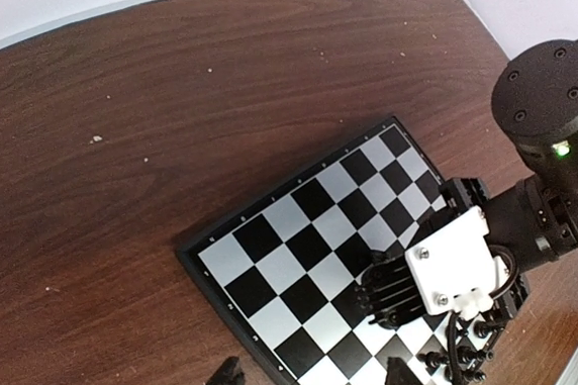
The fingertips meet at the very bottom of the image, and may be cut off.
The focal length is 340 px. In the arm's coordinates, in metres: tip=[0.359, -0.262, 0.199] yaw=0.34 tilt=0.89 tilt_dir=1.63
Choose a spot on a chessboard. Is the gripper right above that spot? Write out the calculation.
Chessboard: at (279, 268)
Going straight down, the gripper lands at: (239, 350)
Gap right in the image ≈ 0.027 m
Gap up in the image ≈ 0.069 m
Image right, in the arm's axes = (cos(yaw), sin(yaw)) = (cos(0.34), sin(0.34)) = (0.943, 0.333)
Image up, in the arm's axes = (-sin(yaw), cos(yaw)) = (-0.333, 0.943)
Move = gap right × image right + gap up × image up = 0.027 × (0.943, 0.333) + 0.069 × (-0.333, 0.943) = (0.002, 0.074) m
Target = tip + move = (0.359, -0.262) + (0.002, 0.074) = (0.361, -0.188) m
Distance to move = √(0.002² + 0.074²) = 0.074 m
Lined up (within 0.02 m)? 0.074 ≥ 0.02, so no
